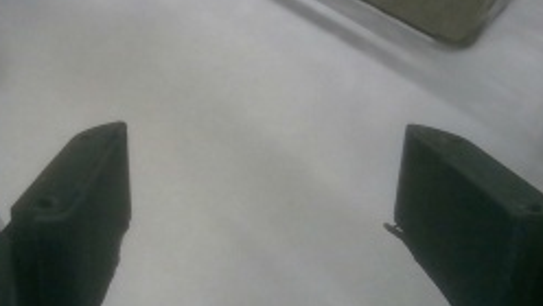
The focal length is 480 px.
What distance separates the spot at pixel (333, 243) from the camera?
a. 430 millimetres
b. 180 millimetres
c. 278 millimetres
b
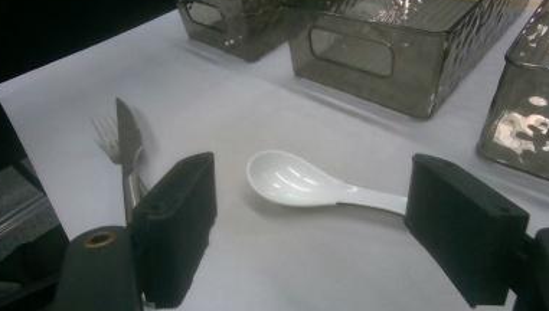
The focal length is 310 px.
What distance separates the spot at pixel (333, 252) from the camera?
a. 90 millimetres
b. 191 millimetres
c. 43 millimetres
b
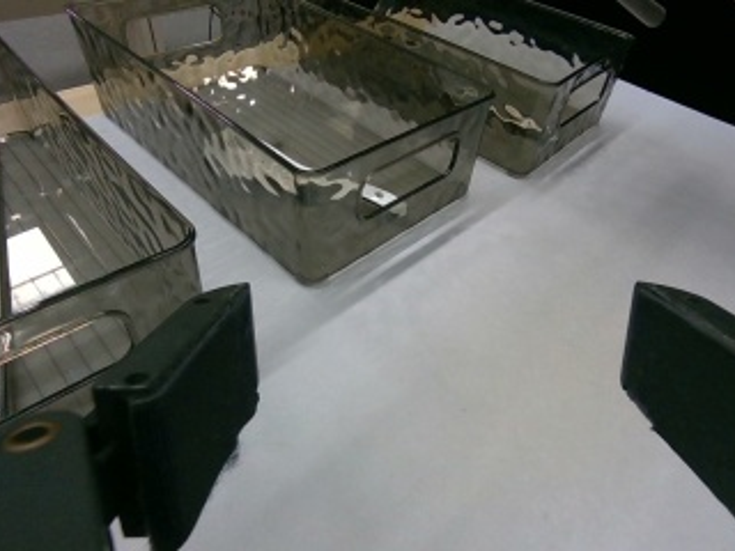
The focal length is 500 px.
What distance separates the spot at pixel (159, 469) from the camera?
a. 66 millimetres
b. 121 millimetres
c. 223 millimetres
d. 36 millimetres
a
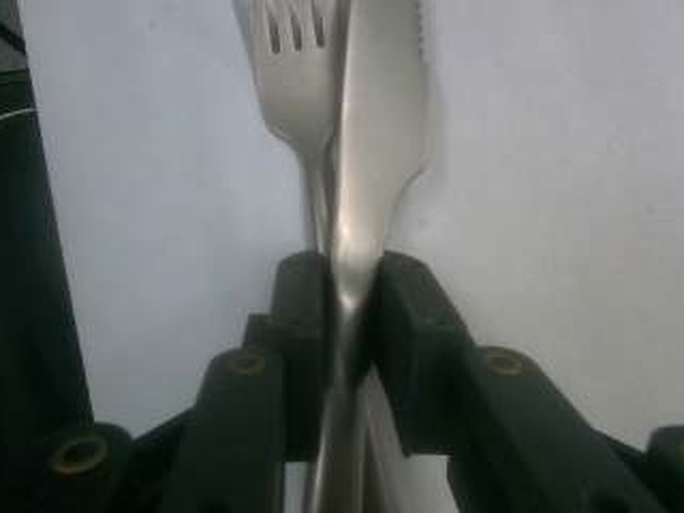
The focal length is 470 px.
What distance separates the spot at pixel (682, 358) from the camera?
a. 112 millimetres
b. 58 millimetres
a
